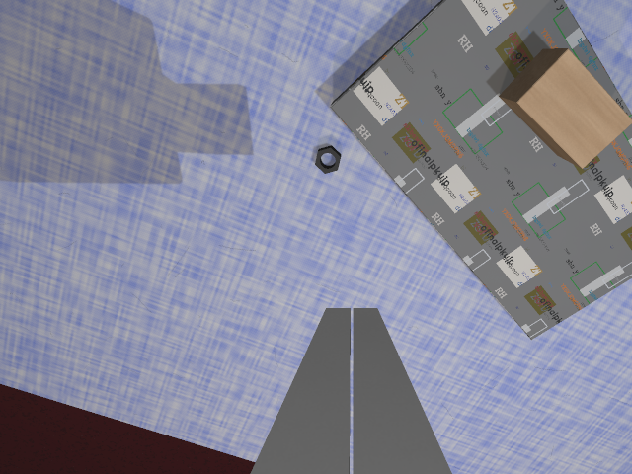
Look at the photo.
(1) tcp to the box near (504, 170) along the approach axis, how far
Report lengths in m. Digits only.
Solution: 0.134
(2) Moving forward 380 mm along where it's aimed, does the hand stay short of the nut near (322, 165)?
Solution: Nope.
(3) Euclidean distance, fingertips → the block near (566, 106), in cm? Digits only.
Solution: 16.2
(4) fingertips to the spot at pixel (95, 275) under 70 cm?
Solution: Yep.
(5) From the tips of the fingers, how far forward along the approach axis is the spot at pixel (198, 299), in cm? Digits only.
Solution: 16.3
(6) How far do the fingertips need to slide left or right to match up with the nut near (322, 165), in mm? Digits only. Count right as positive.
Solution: -20
